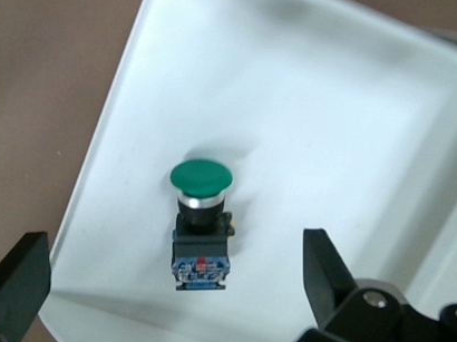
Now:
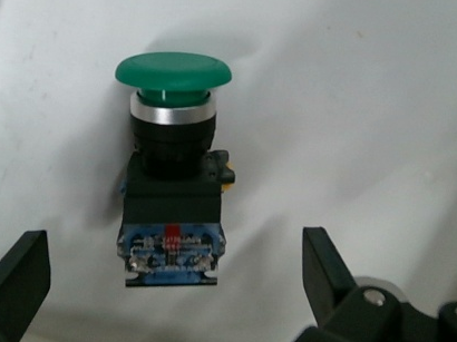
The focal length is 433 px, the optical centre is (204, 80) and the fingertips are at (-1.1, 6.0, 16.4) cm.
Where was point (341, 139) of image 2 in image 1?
[298, 204]
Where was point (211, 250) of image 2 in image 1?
[222, 270]
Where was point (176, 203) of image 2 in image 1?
[203, 246]
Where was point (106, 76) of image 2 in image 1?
[161, 170]
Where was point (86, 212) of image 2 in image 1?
[150, 246]
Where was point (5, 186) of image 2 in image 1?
[103, 232]
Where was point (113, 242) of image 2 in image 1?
[168, 266]
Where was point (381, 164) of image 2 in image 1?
[323, 217]
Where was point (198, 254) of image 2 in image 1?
[215, 273]
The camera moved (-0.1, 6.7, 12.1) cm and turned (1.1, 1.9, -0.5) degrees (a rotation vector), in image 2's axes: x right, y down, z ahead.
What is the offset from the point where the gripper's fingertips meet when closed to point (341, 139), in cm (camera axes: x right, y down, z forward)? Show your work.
In image 1: (298, 204)
Lens distortion: small
With the camera's turn undone = (298, 204) rotated by (-1.1, -1.9, 0.5) degrees = (282, 213)
Parallax in y = 213 − 139 = 74 px
Pixels from centre = 213 − 80 = 133 px
Depth = (focal length × move down − pixels from centre × move ahead) ÷ parallax = (433 × 6.7 − 133 × 12.1) ÷ 74 = (2901.1 − 1609.3) ÷ 74 = 1291.8 ÷ 74 = 17.5 cm
Right of the camera = (x − centre x) × depth ÷ focal length = (341 − 204) × 17.5 ÷ 433 = 5.5 cm
Down from the camera = (y − centre y) × depth ÷ focal length = (139 − 80) × 17.5 ÷ 433 = 2.4 cm
Offset = (right, down, depth) − fingertips = (5.5, 2.4, 17.5) − (-1.1, 6.0, 16.4) = (6.6, -3.6, 1.1) cm
Is that point where the fingertips would close? no
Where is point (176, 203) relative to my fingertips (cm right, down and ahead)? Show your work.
In image 1: (203, 246)
Lens distortion: small
With the camera's turn undone = (203, 246) rotated by (-1.1, -1.9, 0.5) degrees = (187, 256)
Parallax in y = 256 − 203 = 53 px
Pixels from centre = 256 − 80 = 176 px
Depth = (focal length × move down − pixels from centre × move ahead) ÷ parallax = (433 × 6.7 − 176 × 12.1) ÷ 53 = (2901.1 − 2129.6) ÷ 53 = 771.5 ÷ 53 = 14.6 cm
Right of the camera = (x − centre x) × depth ÷ focal length = (176 − 204) × 14.6 ÷ 433 = -0.9 cm
Down from the camera = (y − centre y) × depth ÷ focal length = (203 − 80) × 14.6 ÷ 433 = 4.1 cm
Offset = (right, down, depth) − fingertips = (-0.9, 4.1, 14.6) − (-1.1, 6.0, 16.4) = (0.2, -1.9, -1.8) cm
Is that point where the fingertips would close? no
